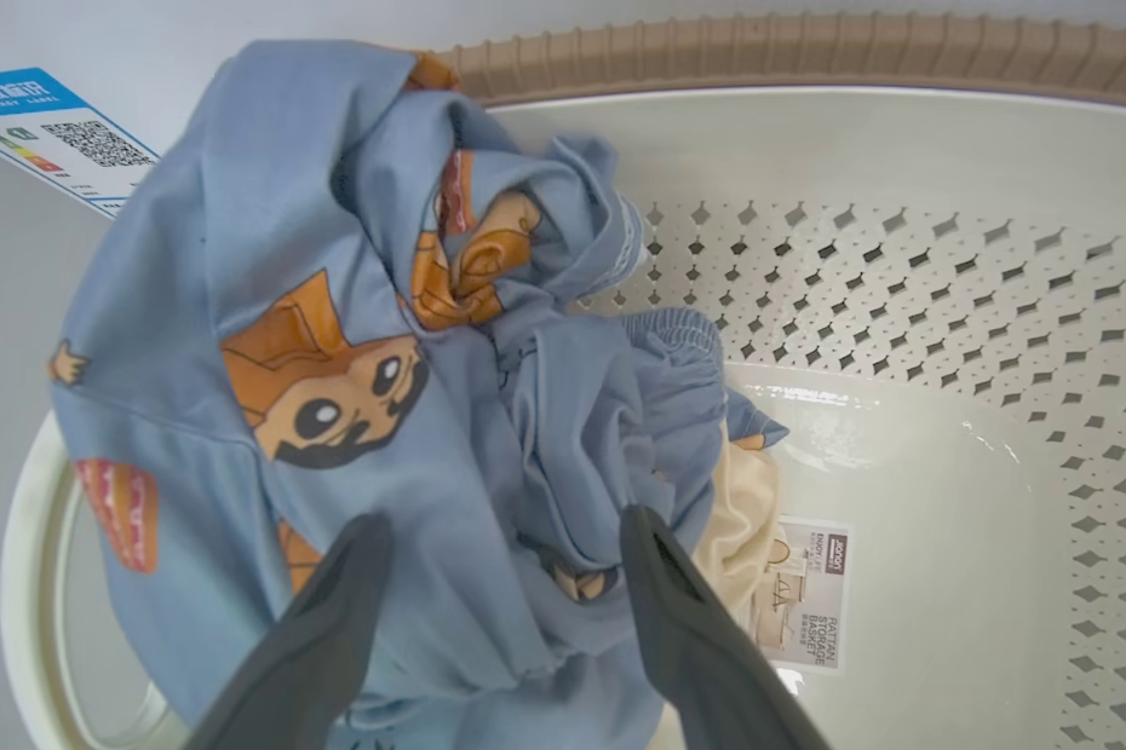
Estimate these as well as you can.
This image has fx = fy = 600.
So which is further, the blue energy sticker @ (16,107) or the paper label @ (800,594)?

The paper label.

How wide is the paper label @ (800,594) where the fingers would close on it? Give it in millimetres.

About 32 millimetres.

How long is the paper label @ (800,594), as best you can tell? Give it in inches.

About 2.1 inches.

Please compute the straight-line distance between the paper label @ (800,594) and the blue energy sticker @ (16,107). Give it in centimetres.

About 29.2 centimetres.

